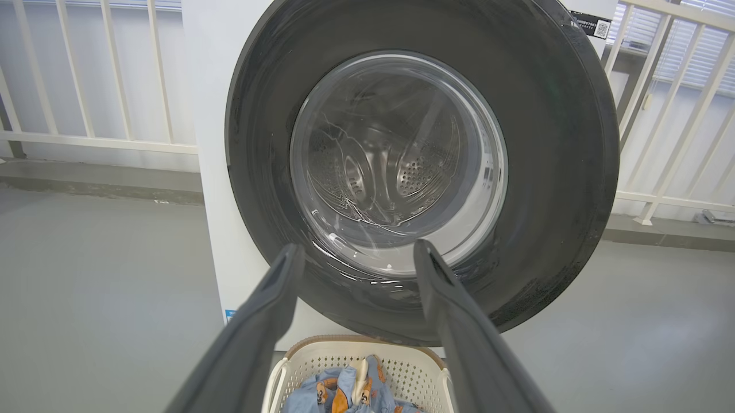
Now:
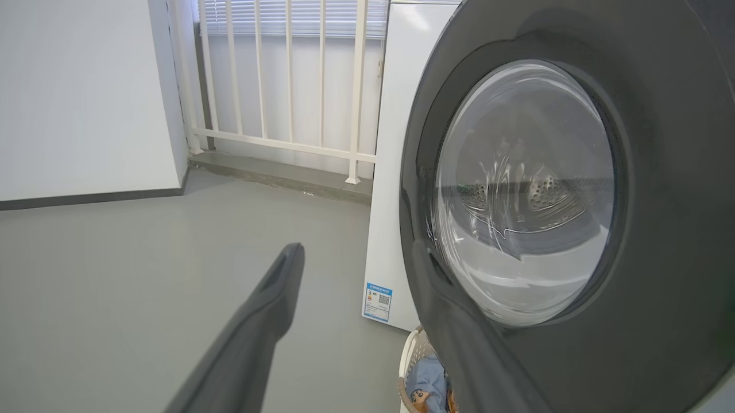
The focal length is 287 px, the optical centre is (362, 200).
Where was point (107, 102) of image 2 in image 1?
out of view
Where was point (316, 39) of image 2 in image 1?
[143, 11]
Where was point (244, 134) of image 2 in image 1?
[60, 134]
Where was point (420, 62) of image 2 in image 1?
[234, 33]
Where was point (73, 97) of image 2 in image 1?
out of view
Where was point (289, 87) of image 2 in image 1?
[115, 71]
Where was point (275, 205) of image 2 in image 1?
[113, 222]
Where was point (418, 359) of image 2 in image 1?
[292, 390]
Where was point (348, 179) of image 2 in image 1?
hidden
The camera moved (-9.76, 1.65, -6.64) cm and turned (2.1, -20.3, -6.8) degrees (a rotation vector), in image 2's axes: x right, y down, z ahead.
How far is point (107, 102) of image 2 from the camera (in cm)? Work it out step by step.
In image 1: out of view, so can't triangulate
Estimated depth ≈ 111.1 cm
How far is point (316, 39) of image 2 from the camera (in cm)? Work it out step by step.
In image 1: (143, 11)
Lens distortion: too large to triangulate
Estimated depth ≈ 126.7 cm
